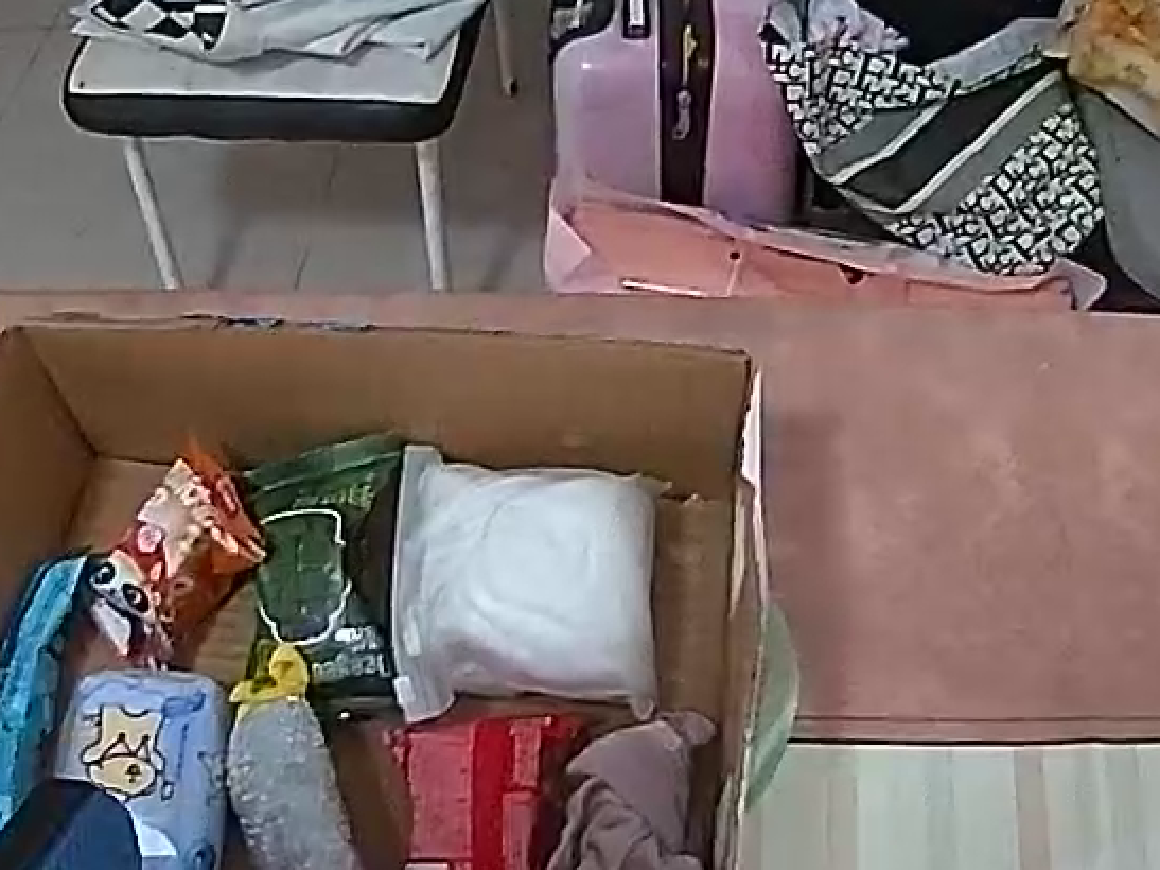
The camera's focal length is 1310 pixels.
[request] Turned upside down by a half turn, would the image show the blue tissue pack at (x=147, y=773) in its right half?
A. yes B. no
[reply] A
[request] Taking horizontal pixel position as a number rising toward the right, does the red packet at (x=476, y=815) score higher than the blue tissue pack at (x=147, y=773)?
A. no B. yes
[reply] B
